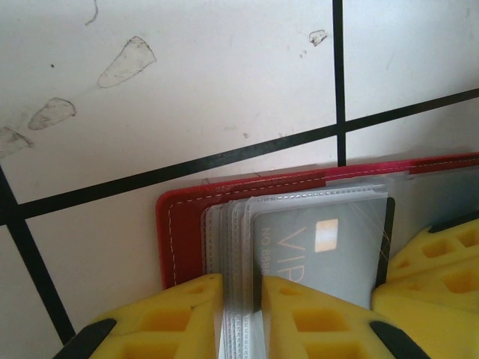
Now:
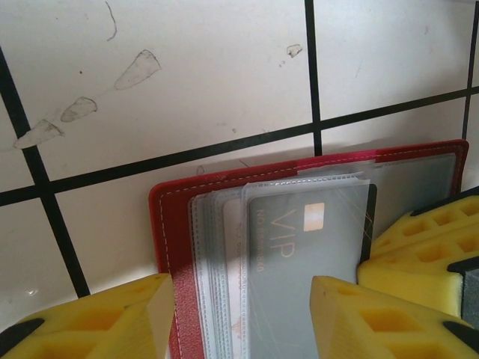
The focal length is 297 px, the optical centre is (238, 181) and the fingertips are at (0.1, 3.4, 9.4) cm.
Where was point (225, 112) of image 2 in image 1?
[235, 114]
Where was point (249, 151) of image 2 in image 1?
[263, 159]
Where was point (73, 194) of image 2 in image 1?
[50, 218]
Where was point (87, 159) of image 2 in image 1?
[65, 176]
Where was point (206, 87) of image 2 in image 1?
[212, 84]
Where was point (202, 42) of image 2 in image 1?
[207, 26]
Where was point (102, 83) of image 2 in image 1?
[81, 80]
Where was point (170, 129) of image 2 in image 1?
[168, 136]
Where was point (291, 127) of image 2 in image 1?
[312, 130]
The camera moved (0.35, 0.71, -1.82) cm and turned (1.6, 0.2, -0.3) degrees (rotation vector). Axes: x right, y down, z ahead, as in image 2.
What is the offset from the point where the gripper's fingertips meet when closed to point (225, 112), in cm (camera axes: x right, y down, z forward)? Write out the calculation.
Match in image 1: (235, 114)
Lens distortion: small
With the camera's turn undone = (235, 114) rotated by (-1.6, -0.2, 0.3) degrees = (234, 123)
Shift in y = 123 - 112 = 11 px
Pixels from centre = 123 - 181 = -58 px
Depth = (focal length × move down - pixels from centre × move ahead) / shift = (297 × 0.71 - (-58) × (-1.82)) / 11 = (210.87 - 105.56) / 11 = 105.31 / 11 = 9.6 cm
Right of the camera = (x - centre x) × depth / focal length = (225 - 238) × 9.6 / 297 = -0.4 cm
Down from the camera = (y - centre y) × depth / focal length = (112 - 181) × 9.6 / 297 = -2.2 cm
From the fingertips = (right, down, depth) - fingertips = (-0.4, -2.2, 9.6) - (0.1, 3.4, 9.4) = (-0.5, -5.6, 0.2) cm
Is that point where the fingertips would close? no
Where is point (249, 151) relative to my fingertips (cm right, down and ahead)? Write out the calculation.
Match in image 1: (263, 159)
Lens distortion: small
With the camera's turn undone = (263, 159) rotated by (-1.6, -0.2, 0.3) degrees = (262, 167)
Shift in y = 167 - 151 = 16 px
Pixels from centre = 167 - 181 = -14 px
Depth = (focal length × move down - pixels from centre × move ahead) / shift = (297 × 0.71 - (-14) × (-1.82)) / 16 = (210.87 - 25.48) / 16 = 185.39 / 16 = 11.6 cm
Right of the camera = (x - centre x) × depth / focal length = (249 - 238) × 11.6 / 297 = 0.4 cm
Down from the camera = (y - centre y) × depth / focal length = (151 - 181) × 11.6 / 297 = -1.2 cm
From the fingertips = (right, down, depth) - fingertips = (0.4, -1.2, 11.6) - (0.1, 3.4, 9.4) = (0.3, -4.6, 2.2) cm
Is that point where the fingertips would close? no
